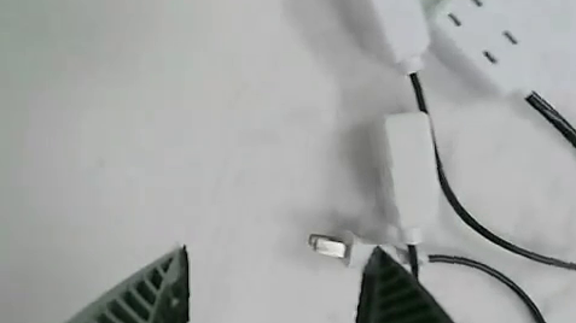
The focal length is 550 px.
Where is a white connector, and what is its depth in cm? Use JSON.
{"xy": [476, 40], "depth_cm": 23.5}
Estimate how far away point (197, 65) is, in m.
0.25
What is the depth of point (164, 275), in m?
0.12
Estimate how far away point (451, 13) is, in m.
0.23
